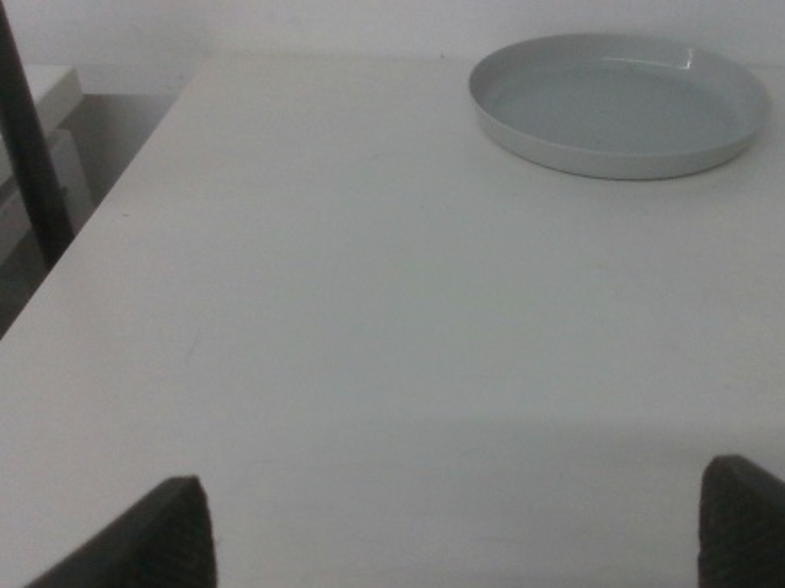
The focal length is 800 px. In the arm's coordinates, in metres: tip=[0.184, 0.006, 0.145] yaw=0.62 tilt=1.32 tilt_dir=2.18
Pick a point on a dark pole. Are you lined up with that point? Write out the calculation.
Dark pole: at (15, 103)
Spot straight below the gripper: below the picture
Offset right in the picture ≈ -0.195 m
Offset up in the picture ≈ 0.285 m
Picture right, in the arm's axes = (cos(yaw), sin(yaw)) = (cos(0.62), sin(0.62)) = (0.814, 0.581)
Picture up, in the arm's axes = (-sin(yaw), cos(yaw)) = (-0.581, 0.814)
Move = offset right × picture right + offset up × picture up = -0.195 × (0.814, 0.581) + 0.285 × (-0.581, 0.814) = (-0.324, 0.119) m
New position = tip + move = (0.184, 0.006) + (-0.324, 0.119) = (-0.140, 0.125) m
Distance to move = √((-0.324)² + 0.119²) = 0.345 m
Lined up (within 0.02 m)? 0.345 ≥ 0.02, so no
